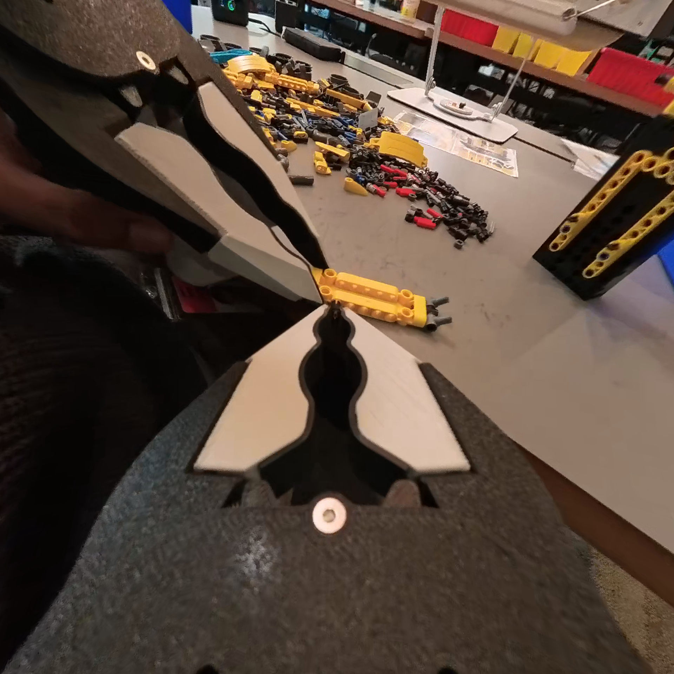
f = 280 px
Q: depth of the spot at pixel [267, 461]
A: Its depth is about 6.5 cm.
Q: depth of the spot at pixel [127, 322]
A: Its depth is about 15.5 cm.
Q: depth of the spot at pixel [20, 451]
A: Its depth is about 8.7 cm.
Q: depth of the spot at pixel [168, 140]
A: Its depth is about 10.1 cm.
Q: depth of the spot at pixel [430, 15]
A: Its depth is about 153.0 cm.
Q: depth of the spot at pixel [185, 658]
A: Its depth is about 3.7 cm.
